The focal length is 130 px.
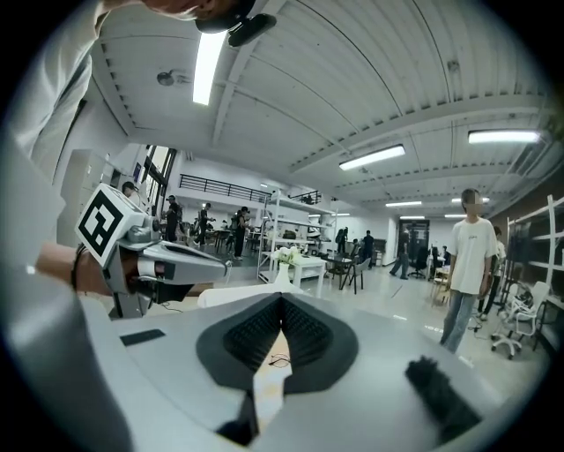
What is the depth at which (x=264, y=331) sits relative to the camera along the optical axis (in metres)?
0.077

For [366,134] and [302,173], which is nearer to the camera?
[366,134]

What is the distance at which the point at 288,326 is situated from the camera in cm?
8.9

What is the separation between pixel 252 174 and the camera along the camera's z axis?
5.082 meters

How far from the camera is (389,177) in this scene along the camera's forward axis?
2.934 meters

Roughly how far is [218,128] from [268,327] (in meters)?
2.597

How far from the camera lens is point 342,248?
4.708m

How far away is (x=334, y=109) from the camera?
1434mm

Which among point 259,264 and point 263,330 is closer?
point 263,330

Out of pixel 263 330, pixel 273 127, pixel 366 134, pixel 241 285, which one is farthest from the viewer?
pixel 241 285

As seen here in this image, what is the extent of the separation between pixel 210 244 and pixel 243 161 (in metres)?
2.906

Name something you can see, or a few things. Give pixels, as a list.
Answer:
- glasses (278, 361)

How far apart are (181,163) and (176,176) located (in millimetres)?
629

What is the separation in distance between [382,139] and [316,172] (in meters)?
1.903

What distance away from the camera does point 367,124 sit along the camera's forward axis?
1576mm

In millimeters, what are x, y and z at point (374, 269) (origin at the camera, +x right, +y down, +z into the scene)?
(3637, 1715, 4597)

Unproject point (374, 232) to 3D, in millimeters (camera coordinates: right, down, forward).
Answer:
(3845, 232, 5000)

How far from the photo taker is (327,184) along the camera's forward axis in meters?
4.145
